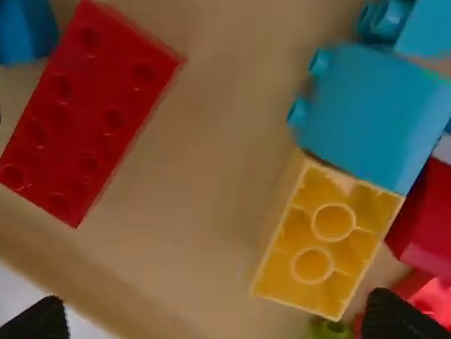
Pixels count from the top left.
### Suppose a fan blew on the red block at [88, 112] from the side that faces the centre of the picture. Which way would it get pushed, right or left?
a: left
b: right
a: left

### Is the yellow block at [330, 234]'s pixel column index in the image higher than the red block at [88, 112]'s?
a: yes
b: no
a: yes

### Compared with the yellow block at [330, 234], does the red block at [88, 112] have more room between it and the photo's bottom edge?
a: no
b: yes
b: yes

